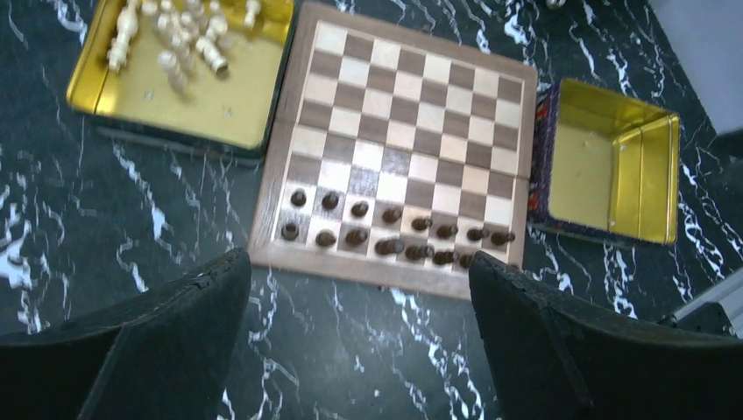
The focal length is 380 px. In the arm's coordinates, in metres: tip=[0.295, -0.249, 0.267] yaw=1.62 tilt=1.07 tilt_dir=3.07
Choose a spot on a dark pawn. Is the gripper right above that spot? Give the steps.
Dark pawn: pixel (421, 223)
Going straight down, the gripper lands at: (309, 272)
Offset right in the picture ≈ 0.112 m
Offset up in the picture ≈ 0.051 m
Picture right, in the arm's axes = (cos(yaw), sin(yaw)) = (cos(1.62), sin(1.62)) = (-0.049, 0.999)
Picture up, in the arm's axes = (-sin(yaw), cos(yaw)) = (-0.999, -0.049)
Move = offset right * picture right + offset up * picture up = 0.112 * (-0.049, 0.999) + 0.051 * (-0.999, -0.049) = (-0.056, 0.109) m
Target = tip + move = (0.295, -0.249) + (-0.056, 0.109) = (0.239, -0.140) m
Length of the move = sqrt((-0.056)^2 + 0.109^2) = 0.123 m
Lined up (within 0.02 m)? 0.123 >= 0.02, so no
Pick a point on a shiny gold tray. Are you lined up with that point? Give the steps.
Shiny gold tray: pixel (220, 113)
Going straight down, the gripper lands at: (309, 272)
Offset right in the picture ≈ -0.096 m
Offset up in the picture ≈ 0.162 m
Picture right, in the arm's axes = (cos(yaw), sin(yaw)) = (cos(1.62), sin(1.62)) = (-0.049, 0.999)
Picture up, in the arm's axes = (-sin(yaw), cos(yaw)) = (-0.999, -0.049)
Move = offset right * picture right + offset up * picture up = -0.096 * (-0.049, 0.999) + 0.162 * (-0.999, -0.049) = (-0.157, -0.104) m
Target = tip + move = (0.295, -0.249) + (-0.157, -0.104) = (0.138, -0.353) m
Length of the move = sqrt((-0.157)^2 + (-0.104)^2) = 0.188 m
Lined up (within 0.02 m)? 0.188 >= 0.02, so no
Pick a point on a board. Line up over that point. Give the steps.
Board: pixel (403, 129)
Going straight down, the gripper lands at: (309, 272)
Offset right in the picture ≈ 0.095 m
Offset up in the picture ≈ 0.154 m
Picture right, in the arm's axes = (cos(yaw), sin(yaw)) = (cos(1.62), sin(1.62)) = (-0.049, 0.999)
Picture up, in the arm's axes = (-sin(yaw), cos(yaw)) = (-0.999, -0.049)
Move = offset right * picture right + offset up * picture up = 0.095 * (-0.049, 0.999) + 0.154 * (-0.999, -0.049) = (-0.159, 0.087) m
Target = tip + move = (0.295, -0.249) + (-0.159, 0.087) = (0.136, -0.162) m
Length of the move = sqrt((-0.159)^2 + 0.087^2) = 0.181 m
Lined up before moving (within 0.02 m)? 0.181 >= 0.02, so no
